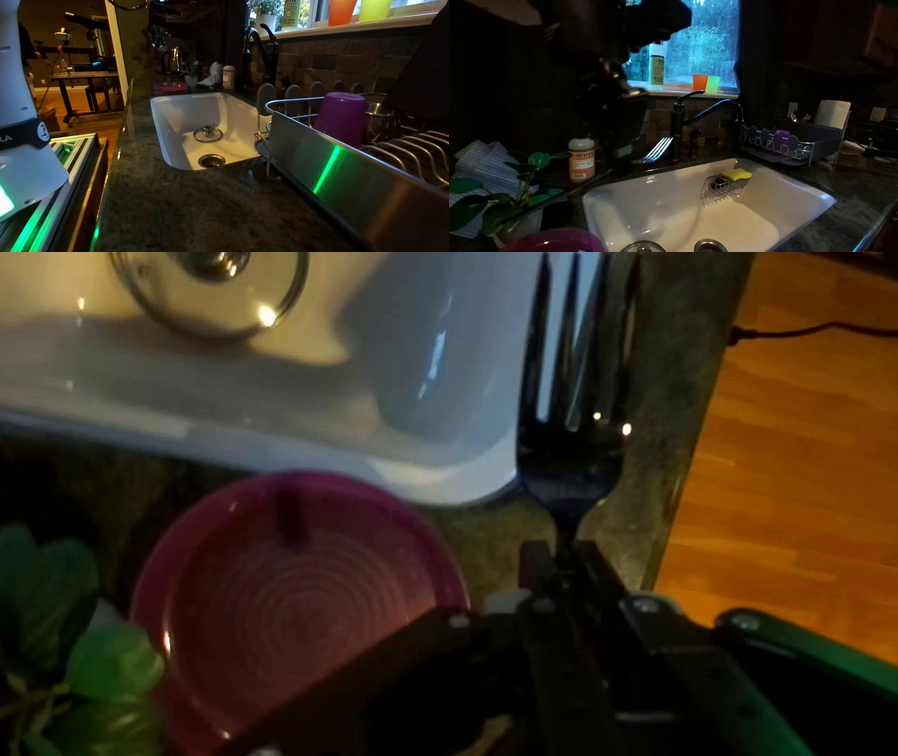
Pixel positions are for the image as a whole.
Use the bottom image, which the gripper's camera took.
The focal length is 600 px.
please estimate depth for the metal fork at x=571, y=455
16.1 centimetres
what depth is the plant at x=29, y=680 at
24.9 centimetres
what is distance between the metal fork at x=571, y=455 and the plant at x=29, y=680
24.2 centimetres
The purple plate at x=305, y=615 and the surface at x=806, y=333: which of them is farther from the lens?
the surface at x=806, y=333
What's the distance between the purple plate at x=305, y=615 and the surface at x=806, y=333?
139.4 centimetres
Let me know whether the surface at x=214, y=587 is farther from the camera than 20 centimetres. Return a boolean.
true
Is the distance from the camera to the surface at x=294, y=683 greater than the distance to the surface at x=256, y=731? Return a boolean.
true
